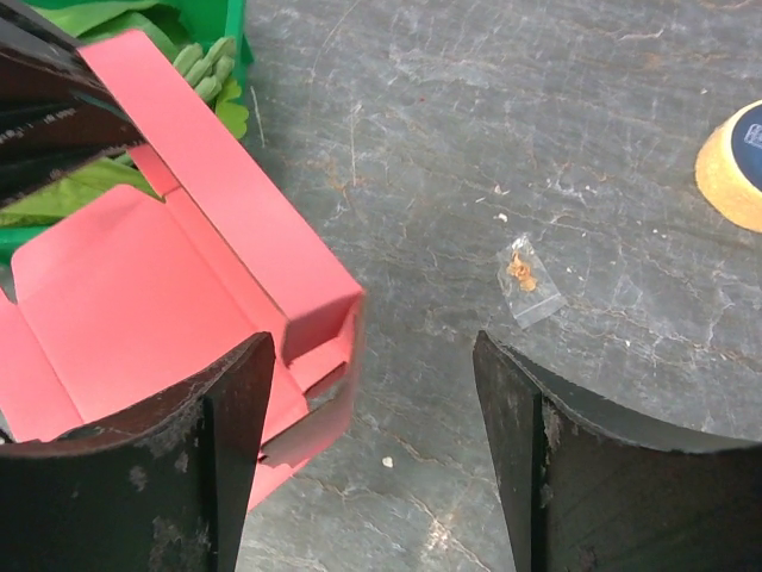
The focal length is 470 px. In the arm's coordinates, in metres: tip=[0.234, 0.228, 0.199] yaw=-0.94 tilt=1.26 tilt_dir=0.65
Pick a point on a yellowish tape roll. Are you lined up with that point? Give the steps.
Yellowish tape roll: at (729, 163)
Where the gripper would land if lowered straight down: (388, 411)
Error right in the picture ≈ 0.251 m
Error up in the picture ≈ 0.166 m
Picture right, in the arm's axes = (cos(yaw), sin(yaw)) = (cos(-0.94), sin(-0.94)) = (0.590, -0.808)
Picture up, in the arm's axes = (-sin(yaw), cos(yaw)) = (0.808, 0.590)
Move = error right * picture right + error up * picture up = 0.251 * (0.590, -0.808) + 0.166 * (0.808, 0.590) = (0.282, -0.105) m
Goal = tip + move = (0.234, 0.228) + (0.282, -0.105) = (0.516, 0.123) m
Distance to move = sqrt(0.282^2 + (-0.105)^2) = 0.301 m
Lined up (within 0.02 m)? 0.301 >= 0.02, so no
